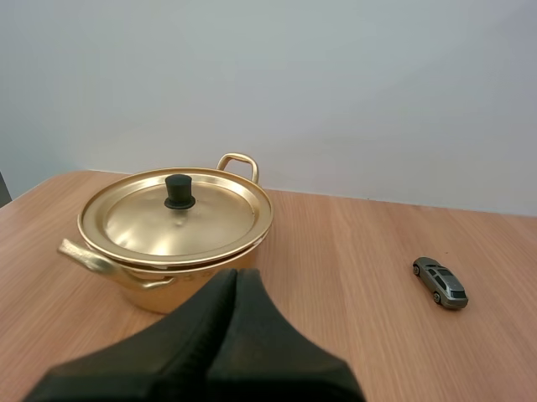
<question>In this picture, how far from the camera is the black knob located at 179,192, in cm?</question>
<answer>27.8 cm</answer>
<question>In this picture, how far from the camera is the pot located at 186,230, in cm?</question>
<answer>26.3 cm</answer>
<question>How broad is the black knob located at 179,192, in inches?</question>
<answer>0.8 in</answer>
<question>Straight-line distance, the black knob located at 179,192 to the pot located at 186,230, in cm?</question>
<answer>3.7 cm</answer>
